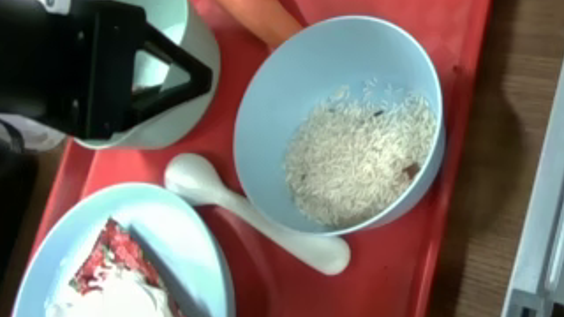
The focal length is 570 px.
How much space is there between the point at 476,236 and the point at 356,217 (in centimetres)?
6.4

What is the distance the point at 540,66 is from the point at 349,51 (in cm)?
10.5

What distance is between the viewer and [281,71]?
33.1 centimetres

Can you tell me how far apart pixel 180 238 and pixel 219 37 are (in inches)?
5.73

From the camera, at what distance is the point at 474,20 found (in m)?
0.31

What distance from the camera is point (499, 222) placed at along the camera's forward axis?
0.28 m

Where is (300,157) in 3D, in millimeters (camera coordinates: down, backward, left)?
(0, -338, -12)

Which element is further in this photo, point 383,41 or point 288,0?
point 288,0

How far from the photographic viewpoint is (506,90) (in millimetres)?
298

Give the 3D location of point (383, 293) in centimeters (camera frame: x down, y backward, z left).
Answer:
(7.3, -30.2, -5.5)

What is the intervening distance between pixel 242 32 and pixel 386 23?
0.15 metres

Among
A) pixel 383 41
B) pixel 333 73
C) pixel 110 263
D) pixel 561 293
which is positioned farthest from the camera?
pixel 110 263

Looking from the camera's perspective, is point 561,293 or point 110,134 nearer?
point 561,293

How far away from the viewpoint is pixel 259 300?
343 millimetres

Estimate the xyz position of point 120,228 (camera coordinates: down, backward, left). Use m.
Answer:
(0.047, -0.403, 0.105)

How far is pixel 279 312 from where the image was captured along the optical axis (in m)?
0.33

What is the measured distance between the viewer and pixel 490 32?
313 millimetres

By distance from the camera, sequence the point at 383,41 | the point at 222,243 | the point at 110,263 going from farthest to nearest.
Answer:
the point at 110,263
the point at 222,243
the point at 383,41

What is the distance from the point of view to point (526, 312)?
178 millimetres

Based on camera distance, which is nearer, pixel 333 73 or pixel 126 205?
pixel 333 73

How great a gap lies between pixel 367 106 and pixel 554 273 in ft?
0.53

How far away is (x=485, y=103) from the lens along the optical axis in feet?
0.99

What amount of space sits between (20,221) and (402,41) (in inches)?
13.58
